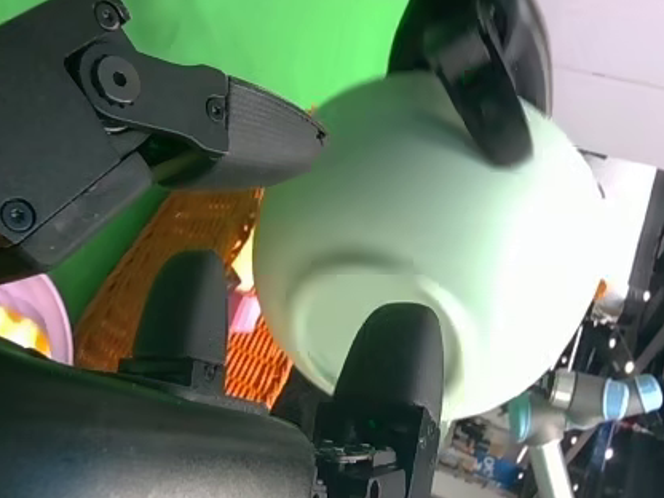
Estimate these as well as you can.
- Where in the image can you see the basket?
- <171, 227>
- I need to know which of the bowl at <439, 260> and the surface at <653, 110> is farther from the camera.
- The surface at <653, 110>.
